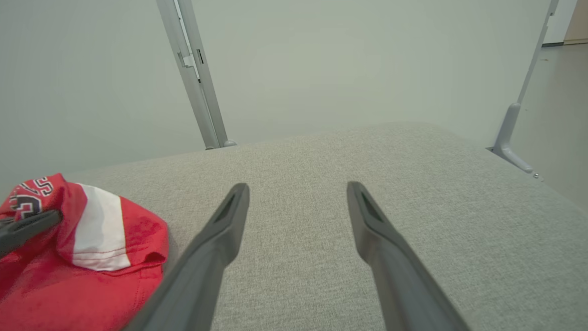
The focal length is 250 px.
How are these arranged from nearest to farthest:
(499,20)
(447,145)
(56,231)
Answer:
(56,231)
(447,145)
(499,20)

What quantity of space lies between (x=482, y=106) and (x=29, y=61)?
1279 millimetres

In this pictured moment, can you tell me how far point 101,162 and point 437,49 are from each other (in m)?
1.03

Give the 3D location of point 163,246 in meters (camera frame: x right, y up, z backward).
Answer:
(-0.114, -0.071, -0.211)

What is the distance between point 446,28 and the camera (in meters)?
0.66

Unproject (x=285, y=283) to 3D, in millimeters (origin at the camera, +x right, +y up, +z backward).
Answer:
(-7, -96, -198)

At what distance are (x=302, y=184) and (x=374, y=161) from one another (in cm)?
11.1

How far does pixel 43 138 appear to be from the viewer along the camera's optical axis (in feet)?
2.18

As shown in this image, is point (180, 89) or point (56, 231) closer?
point (56, 231)

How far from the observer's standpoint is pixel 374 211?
9.2 cm

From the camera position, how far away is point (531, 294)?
6.85 inches

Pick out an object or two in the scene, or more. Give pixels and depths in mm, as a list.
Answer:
- garment (68, 270): 183 mm
- grey metal post (193, 71): 641 mm

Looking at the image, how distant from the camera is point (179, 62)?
0.62 metres

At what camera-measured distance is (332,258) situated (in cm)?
21.4

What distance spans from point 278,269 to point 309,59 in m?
0.59

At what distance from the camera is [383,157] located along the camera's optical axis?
1.158ft

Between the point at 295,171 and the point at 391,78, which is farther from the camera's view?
the point at 391,78

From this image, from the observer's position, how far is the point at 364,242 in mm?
85
